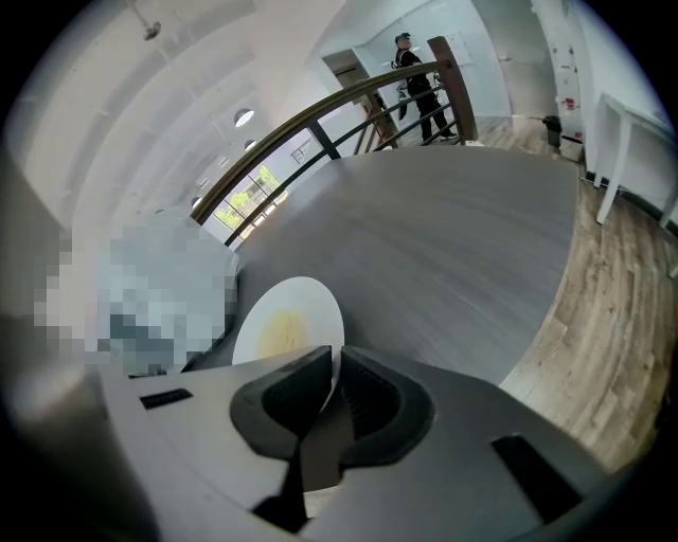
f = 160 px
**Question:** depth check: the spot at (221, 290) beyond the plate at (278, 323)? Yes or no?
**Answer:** yes

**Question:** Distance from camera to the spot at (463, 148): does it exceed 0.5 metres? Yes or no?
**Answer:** no

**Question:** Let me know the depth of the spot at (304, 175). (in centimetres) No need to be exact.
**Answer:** 80 centimetres

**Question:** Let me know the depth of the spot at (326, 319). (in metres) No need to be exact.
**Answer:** 0.14 metres

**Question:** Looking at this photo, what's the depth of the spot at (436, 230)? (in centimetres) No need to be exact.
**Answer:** 15 centimetres

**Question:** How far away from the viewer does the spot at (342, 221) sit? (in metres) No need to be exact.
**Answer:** 0.26 metres

